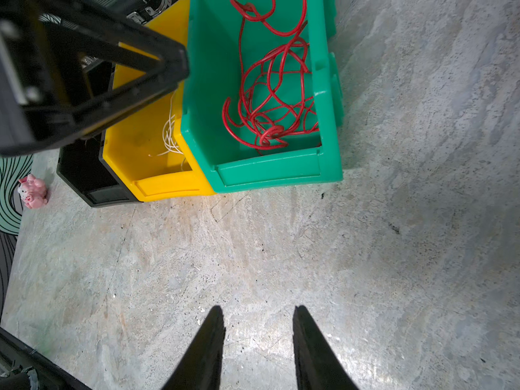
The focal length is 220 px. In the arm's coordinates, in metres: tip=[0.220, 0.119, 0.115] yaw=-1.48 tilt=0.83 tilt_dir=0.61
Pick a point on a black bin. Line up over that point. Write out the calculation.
Black bin: pixel (87, 179)
Where the gripper would land: (315, 281)
Offset right in the picture ≈ -0.309 m
Offset up in the picture ≈ 0.118 m
Picture right, in the arm's axes = (cos(yaw), sin(yaw)) = (cos(-1.48), sin(-1.48)) = (0.091, -0.996)
Picture up, in the arm's axes = (-sin(yaw), cos(yaw)) = (0.996, 0.091)
Move = offset right · picture right + offset up · picture up = -0.309 · (0.091, -0.996) + 0.118 · (0.996, 0.091) = (0.089, 0.319) m
Target = tip + move = (0.220, 0.119) + (0.089, 0.319) = (0.309, 0.438) m
Length of the move = √(0.089² + 0.319²) = 0.331 m
Lined up before the move (within 0.02 m)? 0.331 ≥ 0.02, so no
